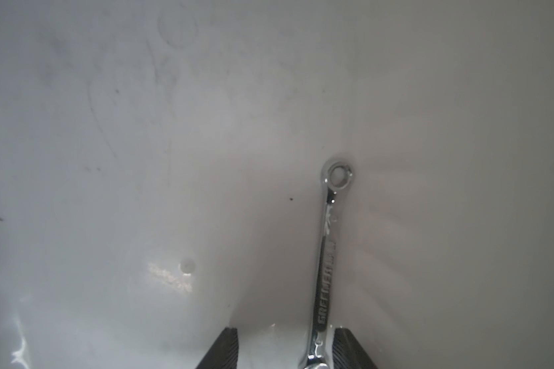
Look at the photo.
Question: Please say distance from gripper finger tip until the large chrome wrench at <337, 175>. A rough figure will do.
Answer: Distance is 7 cm.

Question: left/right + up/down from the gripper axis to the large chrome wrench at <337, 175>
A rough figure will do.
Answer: The gripper should go 2 cm right and 6 cm up.

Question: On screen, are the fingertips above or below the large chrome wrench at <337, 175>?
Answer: In the image, the fingertips are below the large chrome wrench at <337, 175>.

